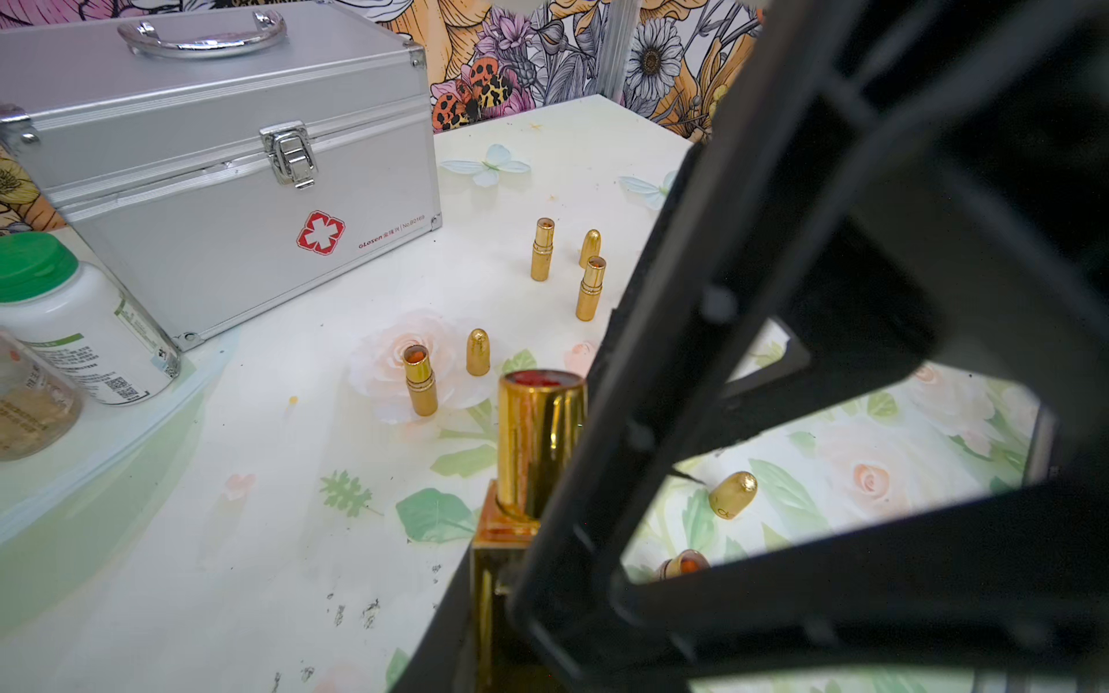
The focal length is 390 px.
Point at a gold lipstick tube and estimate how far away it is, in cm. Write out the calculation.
Position in the image: (544, 227)
Edge pixels: (540, 280), (545, 218)
Apparent size = √((545 - 540)² + (280 - 218)²) = 62 px
Actual size ≈ 5.9 cm
Distance = focal length · actual size / apparent size = 390 · 5.9 / 62 = 37.1 cm
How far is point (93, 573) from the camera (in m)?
0.216
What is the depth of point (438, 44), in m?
0.550
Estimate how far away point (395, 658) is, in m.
0.204
